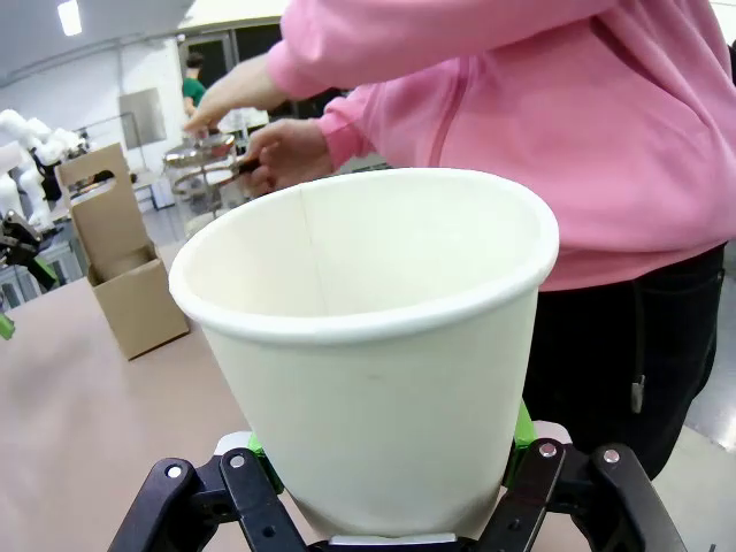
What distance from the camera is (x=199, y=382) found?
1.191 ft

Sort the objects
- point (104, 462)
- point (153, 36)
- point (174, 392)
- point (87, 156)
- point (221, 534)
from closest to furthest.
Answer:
point (221, 534) → point (104, 462) → point (174, 392) → point (87, 156) → point (153, 36)

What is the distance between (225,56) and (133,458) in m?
6.786

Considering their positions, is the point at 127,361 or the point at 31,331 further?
the point at 31,331

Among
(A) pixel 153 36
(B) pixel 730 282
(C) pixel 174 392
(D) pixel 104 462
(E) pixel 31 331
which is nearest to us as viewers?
(D) pixel 104 462

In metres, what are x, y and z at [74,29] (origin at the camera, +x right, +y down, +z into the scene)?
(-3.342, -2.917, 3.254)

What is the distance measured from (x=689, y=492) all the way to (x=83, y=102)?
7.059 metres

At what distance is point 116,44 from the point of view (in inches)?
177.95

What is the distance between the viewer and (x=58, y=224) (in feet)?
6.967

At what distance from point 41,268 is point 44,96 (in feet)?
20.585

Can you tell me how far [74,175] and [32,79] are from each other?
6.330m

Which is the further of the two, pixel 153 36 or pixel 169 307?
pixel 153 36

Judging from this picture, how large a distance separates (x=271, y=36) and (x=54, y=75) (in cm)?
348.8

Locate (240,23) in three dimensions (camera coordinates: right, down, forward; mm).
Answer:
(-1969, -4071, 5434)

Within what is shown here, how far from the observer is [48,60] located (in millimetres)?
3911

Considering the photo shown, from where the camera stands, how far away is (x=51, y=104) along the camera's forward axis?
4303mm

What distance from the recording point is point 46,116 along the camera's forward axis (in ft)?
14.201

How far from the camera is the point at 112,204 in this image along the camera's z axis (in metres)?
0.426

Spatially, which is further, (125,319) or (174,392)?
(125,319)

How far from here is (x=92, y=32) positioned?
159.29 inches

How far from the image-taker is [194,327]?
459mm

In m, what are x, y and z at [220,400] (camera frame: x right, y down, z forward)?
(-0.126, 0.099, 0.336)

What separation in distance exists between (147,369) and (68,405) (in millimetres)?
100
